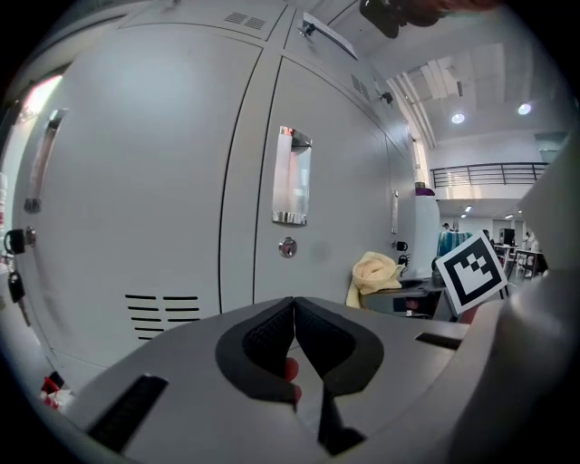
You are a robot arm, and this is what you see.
1. camera distance: point (x=323, y=232) less than the handle located at (x=293, y=177)?
No
2. Find out if the round lock located at (x=286, y=246) is farther than 10 inches from the camera
No
3. From the camera, how far is point (x=288, y=119)? I need it in inches.
5.1 inches
4. Is point (x=249, y=135) nearer the camera than point (x=349, y=175), or is it the reverse?
Point (x=249, y=135)
